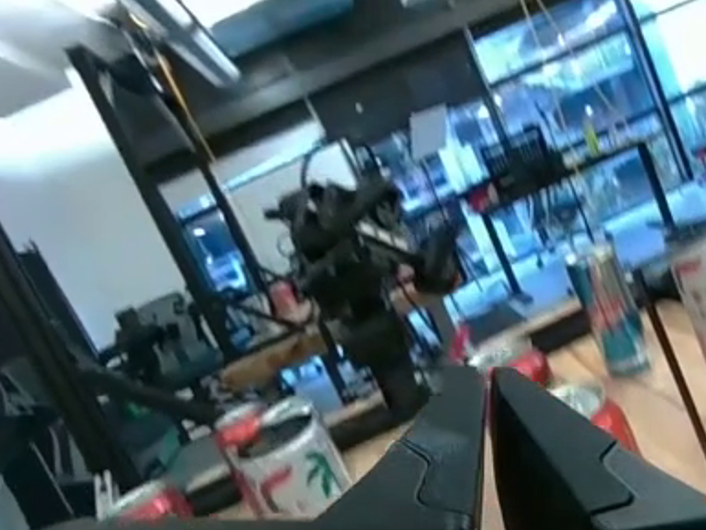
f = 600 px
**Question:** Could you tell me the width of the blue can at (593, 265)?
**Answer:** 5 centimetres

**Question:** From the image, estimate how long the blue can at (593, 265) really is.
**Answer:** 14 centimetres

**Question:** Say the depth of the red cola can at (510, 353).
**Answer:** 46 centimetres

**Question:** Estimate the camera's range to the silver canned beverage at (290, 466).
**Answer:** 37 centimetres

